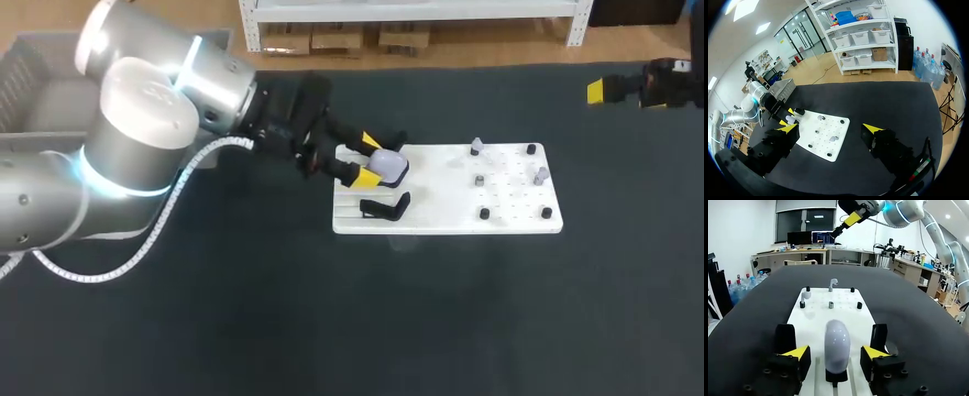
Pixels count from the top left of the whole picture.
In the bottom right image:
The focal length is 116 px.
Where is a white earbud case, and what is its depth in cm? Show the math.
Pixel: (837, 341)
Edge pixels: (824, 347), (849, 347)
Apparent size = 849 − 824 = 25 px
Physical size ≈ 2.2 cm
Distance from the camera = focal length × physical size ÷ apparent size = 116 × 2.2 ÷ 25 = 10.2 cm
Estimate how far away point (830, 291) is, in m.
0.313
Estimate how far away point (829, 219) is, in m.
2.294
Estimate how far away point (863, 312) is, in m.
0.235
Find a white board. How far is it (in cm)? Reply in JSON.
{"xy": [818, 320], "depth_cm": 20.6}
